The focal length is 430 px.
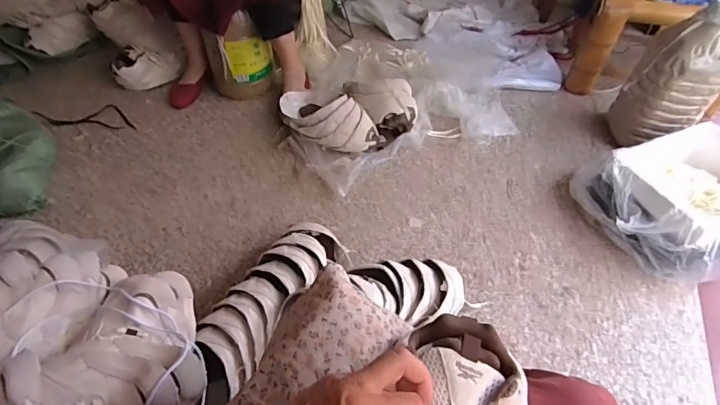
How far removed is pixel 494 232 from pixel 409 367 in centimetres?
79.0

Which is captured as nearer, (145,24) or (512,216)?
(512,216)

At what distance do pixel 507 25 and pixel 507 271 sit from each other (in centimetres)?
109.0

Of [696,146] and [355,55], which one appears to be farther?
[355,55]

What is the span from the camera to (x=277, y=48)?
124.1 centimetres

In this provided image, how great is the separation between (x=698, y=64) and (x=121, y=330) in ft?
4.439

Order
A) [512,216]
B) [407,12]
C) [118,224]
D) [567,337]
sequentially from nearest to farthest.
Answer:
[567,337], [118,224], [512,216], [407,12]

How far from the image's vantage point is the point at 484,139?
50.57 inches

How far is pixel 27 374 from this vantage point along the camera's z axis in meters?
0.498

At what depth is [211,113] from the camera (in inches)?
51.29

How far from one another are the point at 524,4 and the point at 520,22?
0.229 m

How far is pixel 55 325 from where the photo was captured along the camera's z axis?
24.46 inches

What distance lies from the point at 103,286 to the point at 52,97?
0.877 m

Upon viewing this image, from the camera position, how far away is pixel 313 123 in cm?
114.4

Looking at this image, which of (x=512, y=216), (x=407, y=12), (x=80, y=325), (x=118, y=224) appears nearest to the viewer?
(x=80, y=325)

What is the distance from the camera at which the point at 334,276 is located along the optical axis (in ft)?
1.454

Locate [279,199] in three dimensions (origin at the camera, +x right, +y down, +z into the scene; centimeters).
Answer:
(-20.4, -0.9, 108.9)

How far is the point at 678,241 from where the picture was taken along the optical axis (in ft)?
2.886

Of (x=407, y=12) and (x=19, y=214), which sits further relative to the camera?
(x=407, y=12)

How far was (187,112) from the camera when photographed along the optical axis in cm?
130.0

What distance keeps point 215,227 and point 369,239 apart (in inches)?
14.47

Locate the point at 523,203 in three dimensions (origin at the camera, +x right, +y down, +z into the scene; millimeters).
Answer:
(419, 2, 1125)

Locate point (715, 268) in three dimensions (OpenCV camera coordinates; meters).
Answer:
(0.724, 0.133, 0.906)
